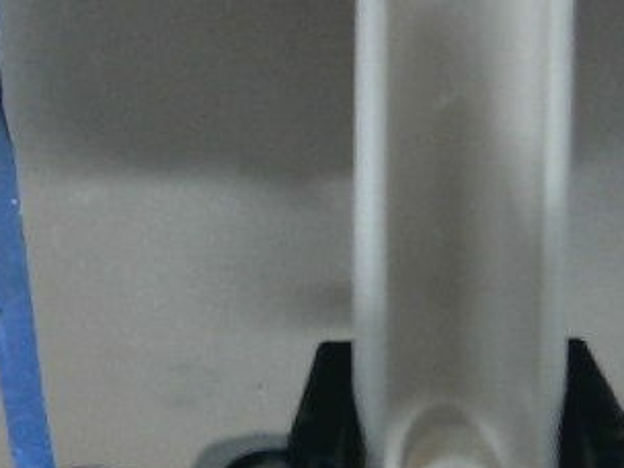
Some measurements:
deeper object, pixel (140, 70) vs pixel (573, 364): Pixel (140, 70).
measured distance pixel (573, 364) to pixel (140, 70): 11.8cm.
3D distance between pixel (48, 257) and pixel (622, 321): 13.6cm.
